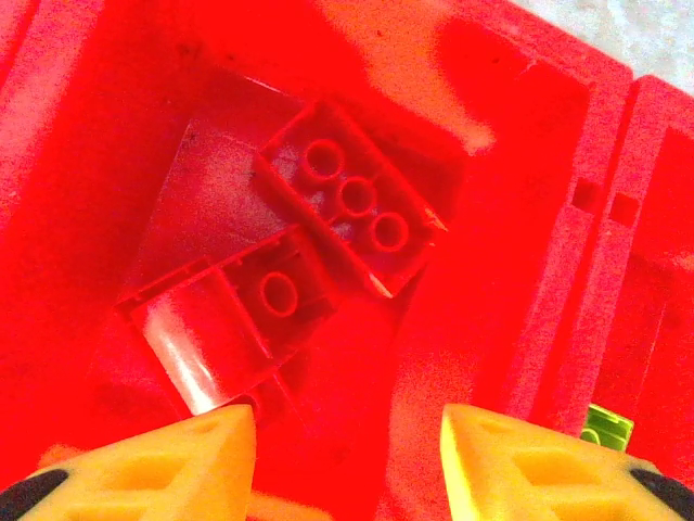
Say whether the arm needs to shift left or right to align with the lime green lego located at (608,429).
right
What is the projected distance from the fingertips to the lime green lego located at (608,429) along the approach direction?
around 49 mm
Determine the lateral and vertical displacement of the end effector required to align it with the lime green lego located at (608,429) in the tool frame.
100 mm to the right; 55 mm down
